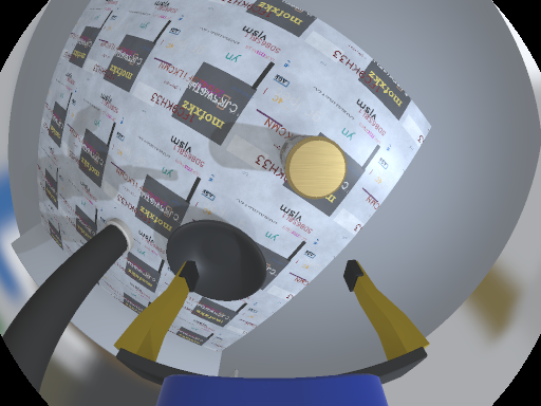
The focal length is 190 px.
nearer to lens (the can at [313, 165] / the bowl at [218, 259]): the can
nearer to lens (pixel [425, 102] / pixel [478, 168]): pixel [425, 102]
nearer to lens (pixel [275, 236] / pixel [415, 171]): pixel [275, 236]
nearer to lens (pixel [406, 187] / pixel [283, 253]): pixel [283, 253]
